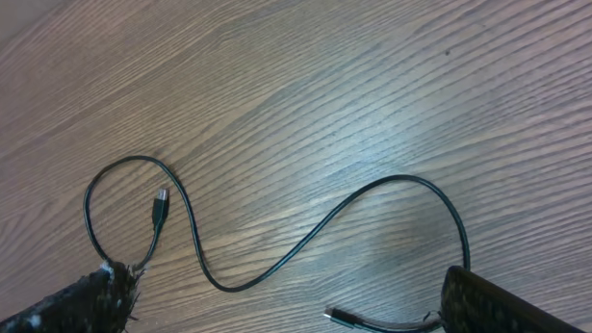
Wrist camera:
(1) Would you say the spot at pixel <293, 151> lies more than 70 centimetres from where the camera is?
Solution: no
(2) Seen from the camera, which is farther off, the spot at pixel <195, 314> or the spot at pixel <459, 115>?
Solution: the spot at pixel <195, 314>
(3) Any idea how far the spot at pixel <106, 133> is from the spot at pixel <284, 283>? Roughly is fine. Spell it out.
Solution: twenty-nine centimetres
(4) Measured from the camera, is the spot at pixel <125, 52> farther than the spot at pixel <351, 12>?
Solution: yes
